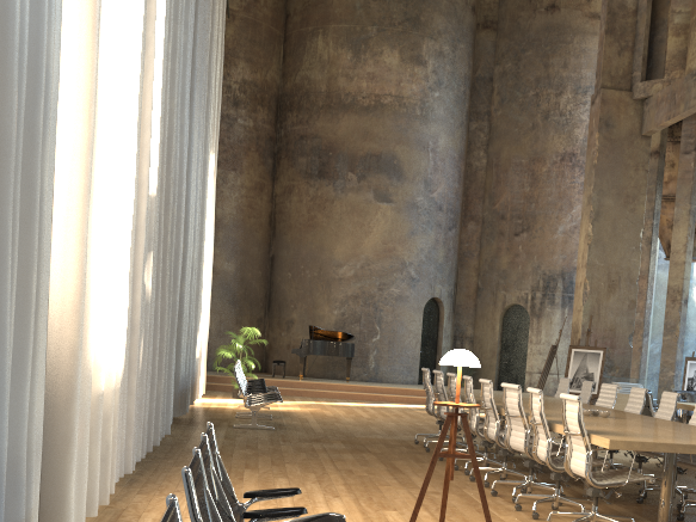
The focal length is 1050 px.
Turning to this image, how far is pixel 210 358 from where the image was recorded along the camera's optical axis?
86.1 ft

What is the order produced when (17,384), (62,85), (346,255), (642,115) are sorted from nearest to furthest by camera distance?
(17,384), (62,85), (642,115), (346,255)

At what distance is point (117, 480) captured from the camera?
314 inches

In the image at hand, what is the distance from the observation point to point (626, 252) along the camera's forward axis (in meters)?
20.4

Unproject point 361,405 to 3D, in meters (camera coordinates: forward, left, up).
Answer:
(21.75, -0.26, -2.99)

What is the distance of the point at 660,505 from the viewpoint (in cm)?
768

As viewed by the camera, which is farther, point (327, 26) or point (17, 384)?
point (327, 26)

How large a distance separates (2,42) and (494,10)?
86.6 feet

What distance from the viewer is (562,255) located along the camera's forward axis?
27035 mm

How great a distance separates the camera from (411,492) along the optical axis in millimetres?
9042

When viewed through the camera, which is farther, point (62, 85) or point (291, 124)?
point (291, 124)

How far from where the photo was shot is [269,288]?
91.9 feet

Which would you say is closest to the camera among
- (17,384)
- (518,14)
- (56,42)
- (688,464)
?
(17,384)

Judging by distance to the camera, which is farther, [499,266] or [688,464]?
[499,266]

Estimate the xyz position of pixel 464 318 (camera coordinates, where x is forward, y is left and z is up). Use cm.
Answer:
(2858, -318, -154)

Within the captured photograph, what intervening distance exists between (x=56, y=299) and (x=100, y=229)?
0.76 metres

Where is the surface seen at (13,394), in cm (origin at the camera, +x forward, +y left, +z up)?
(439, 136, -55)

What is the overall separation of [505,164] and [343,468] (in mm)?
18758

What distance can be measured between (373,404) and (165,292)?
12.2 m

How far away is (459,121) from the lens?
2797 centimetres

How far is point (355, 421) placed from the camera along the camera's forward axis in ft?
56.5

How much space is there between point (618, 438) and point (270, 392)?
10.5m

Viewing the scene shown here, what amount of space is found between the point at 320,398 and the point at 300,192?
609 centimetres
